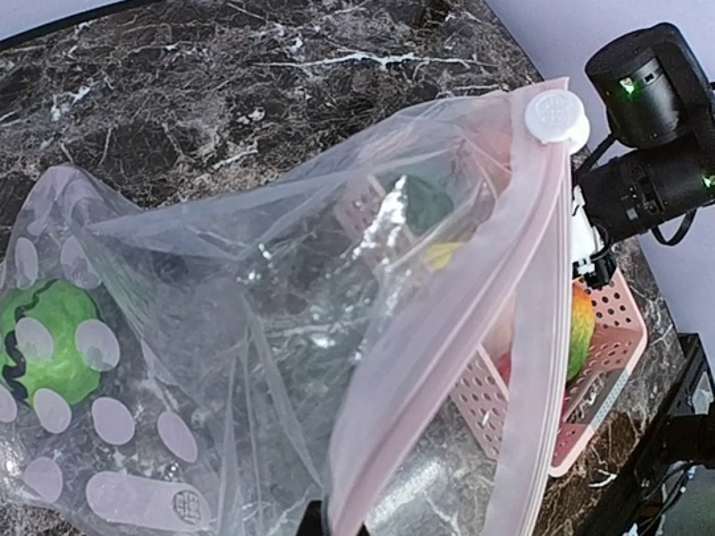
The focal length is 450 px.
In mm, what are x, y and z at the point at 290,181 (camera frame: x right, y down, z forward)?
(-54, -70, 361)

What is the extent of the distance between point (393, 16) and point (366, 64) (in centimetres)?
10.7

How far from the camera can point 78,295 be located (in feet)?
0.884

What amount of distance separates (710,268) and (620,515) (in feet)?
1.302

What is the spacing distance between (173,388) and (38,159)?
0.692 ft

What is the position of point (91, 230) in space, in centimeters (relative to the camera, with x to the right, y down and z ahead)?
(-19.4, -2.9, 29.2)

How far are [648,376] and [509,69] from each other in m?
0.460

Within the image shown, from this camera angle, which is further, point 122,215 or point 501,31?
point 501,31

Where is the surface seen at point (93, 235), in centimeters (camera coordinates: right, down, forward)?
(-19.2, -2.5, 29.2)

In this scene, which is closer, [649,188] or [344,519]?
[344,519]

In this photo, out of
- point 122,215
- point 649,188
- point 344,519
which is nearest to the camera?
point 344,519

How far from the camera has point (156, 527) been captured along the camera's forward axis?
0.255 metres

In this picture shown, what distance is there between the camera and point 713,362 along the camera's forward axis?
61.0cm

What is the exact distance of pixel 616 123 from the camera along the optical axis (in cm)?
25.4

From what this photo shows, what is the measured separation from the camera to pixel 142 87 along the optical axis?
1.119 ft

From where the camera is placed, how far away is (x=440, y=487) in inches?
13.91

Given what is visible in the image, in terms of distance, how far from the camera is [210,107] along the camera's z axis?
363 mm

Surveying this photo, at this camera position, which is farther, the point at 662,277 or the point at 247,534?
the point at 662,277

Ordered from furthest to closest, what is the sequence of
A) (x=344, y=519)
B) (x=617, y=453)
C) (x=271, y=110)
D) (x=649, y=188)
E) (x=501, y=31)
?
(x=501, y=31) → (x=617, y=453) → (x=271, y=110) → (x=649, y=188) → (x=344, y=519)

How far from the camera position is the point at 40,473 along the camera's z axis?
232 millimetres

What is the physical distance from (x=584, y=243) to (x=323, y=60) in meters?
0.306

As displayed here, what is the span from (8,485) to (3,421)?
0.149 feet

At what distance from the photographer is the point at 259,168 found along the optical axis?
366 mm
